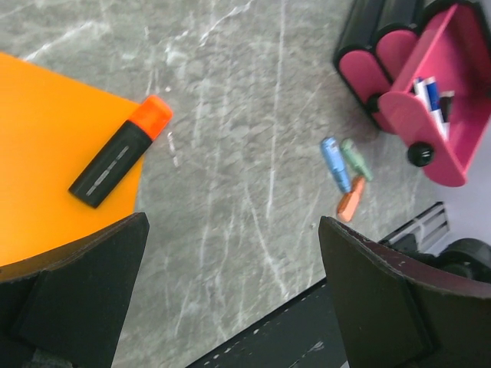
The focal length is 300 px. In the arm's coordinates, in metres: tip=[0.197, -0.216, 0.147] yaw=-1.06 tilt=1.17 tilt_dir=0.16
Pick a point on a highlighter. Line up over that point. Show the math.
Highlighter: pixel (111, 164)
Going straight down, the gripper lands at: (135, 225)
Offset right in the picture ≈ -0.028 m
Offset up in the picture ≈ 0.047 m
Picture right, in the arm's axes = (cos(yaw), sin(yaw)) = (cos(-1.06), sin(-1.06)) = (0.489, -0.872)
Picture up, in the arm's axes = (-sin(yaw), cos(yaw)) = (0.872, 0.489)
Move = offset right · picture right + offset up · picture up = -0.028 · (0.489, -0.872) + 0.047 · (0.872, 0.489) = (0.027, 0.047) m
Target = tip + move = (0.197, -0.216) + (0.027, 0.047) = (0.224, -0.169) m
Distance to move = √(0.027² + 0.047²) = 0.054 m
Lined up to begin with (within 0.02 m)? 0.054 ≥ 0.02, so no
